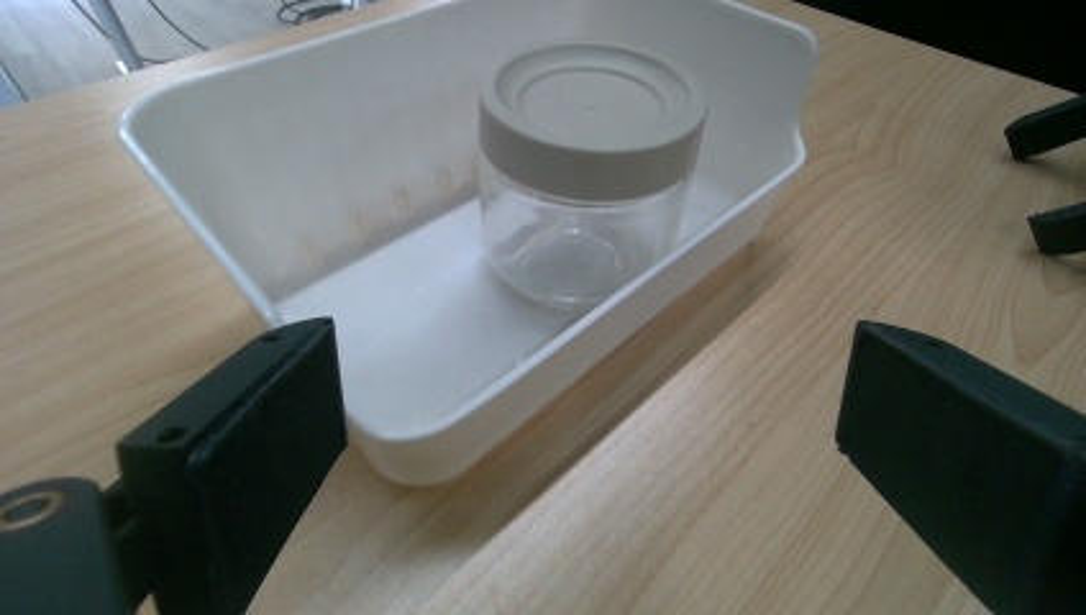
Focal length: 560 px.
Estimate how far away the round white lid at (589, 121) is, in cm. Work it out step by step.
True size ≈ 7.1 cm
Edges: (479, 109), (701, 134)
Size in pixels = √((701 - 479)² + (134 - 109)²) = 223 px
Distance = focal length × true size / size in pixels = 560 × 7.1 / 223 = 17.8 cm
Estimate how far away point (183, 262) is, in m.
0.259
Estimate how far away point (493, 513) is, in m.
0.184
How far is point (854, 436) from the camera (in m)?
0.092
